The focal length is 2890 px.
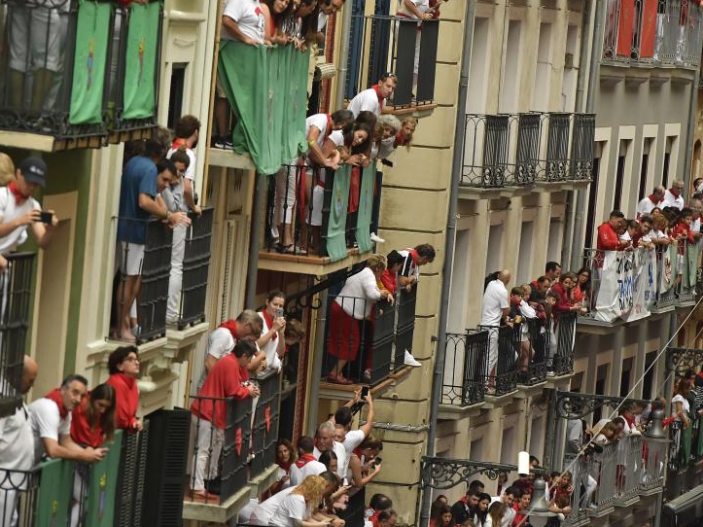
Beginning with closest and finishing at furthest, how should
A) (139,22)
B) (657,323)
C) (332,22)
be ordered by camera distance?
(139,22), (332,22), (657,323)

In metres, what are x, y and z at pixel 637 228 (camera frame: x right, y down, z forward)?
(4.95, -0.60, 50.15)

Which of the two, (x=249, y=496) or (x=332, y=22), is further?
(x=332, y=22)

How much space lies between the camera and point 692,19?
54.9 metres

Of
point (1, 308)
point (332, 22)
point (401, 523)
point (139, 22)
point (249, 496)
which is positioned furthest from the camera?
point (401, 523)

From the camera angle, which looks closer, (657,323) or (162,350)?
(162,350)

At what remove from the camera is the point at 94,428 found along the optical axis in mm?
22959

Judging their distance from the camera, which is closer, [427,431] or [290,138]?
[290,138]

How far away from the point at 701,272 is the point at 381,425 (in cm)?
1693

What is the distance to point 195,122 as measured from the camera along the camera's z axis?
25.4 meters

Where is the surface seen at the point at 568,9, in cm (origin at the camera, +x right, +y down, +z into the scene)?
(355, -417, 4749)

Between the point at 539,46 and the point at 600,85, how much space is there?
361cm

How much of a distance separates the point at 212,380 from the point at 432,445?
14810 mm

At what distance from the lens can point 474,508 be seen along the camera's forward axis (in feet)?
137

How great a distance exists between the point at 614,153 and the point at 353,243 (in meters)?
17.6

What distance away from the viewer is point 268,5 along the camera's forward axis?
28440 millimetres

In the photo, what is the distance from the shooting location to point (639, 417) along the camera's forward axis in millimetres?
52079

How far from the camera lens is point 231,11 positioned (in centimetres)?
2803

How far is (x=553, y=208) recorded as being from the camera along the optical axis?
49.0 metres

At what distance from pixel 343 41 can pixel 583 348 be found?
57.4ft

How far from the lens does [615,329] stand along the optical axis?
51893mm

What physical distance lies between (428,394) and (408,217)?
2922mm

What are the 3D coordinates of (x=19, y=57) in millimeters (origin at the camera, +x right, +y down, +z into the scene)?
(-2528, -1568, 22043)
